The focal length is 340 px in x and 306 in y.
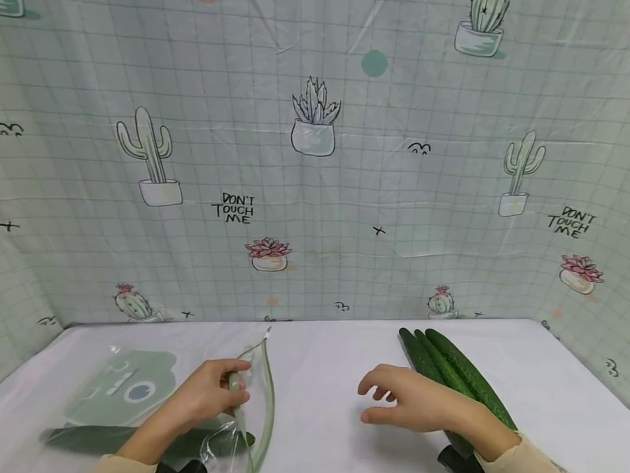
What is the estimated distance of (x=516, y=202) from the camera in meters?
0.599

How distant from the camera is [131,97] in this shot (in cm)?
49.3

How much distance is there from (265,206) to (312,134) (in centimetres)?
15.5

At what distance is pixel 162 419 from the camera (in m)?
0.378

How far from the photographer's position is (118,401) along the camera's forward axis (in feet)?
1.749

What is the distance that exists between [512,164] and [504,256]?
8.07 inches

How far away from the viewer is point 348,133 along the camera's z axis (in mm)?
540

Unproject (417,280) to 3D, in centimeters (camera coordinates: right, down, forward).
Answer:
(20.9, 9.9, 67.6)

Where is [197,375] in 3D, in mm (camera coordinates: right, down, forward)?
(-149, 198, 445)

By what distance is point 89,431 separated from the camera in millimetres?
474

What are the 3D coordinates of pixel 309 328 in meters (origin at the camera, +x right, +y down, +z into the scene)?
(-0.009, 0.212, 0.711)

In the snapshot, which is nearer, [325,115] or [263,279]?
[325,115]

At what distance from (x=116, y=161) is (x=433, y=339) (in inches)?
25.38

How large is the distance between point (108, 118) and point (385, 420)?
22.77 inches

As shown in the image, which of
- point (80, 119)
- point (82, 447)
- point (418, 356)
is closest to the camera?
point (82, 447)

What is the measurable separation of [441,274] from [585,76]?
42.5 cm

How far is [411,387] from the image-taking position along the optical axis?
406 millimetres

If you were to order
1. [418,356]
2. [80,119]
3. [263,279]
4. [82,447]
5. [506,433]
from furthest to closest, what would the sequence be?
[263,279] → [418,356] → [80,119] → [82,447] → [506,433]

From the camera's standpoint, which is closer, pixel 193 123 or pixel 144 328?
pixel 193 123

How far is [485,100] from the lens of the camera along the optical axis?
0.506m

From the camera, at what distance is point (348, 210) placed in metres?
0.607

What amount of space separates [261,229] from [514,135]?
0.458 metres

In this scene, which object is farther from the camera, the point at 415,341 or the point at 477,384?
the point at 415,341
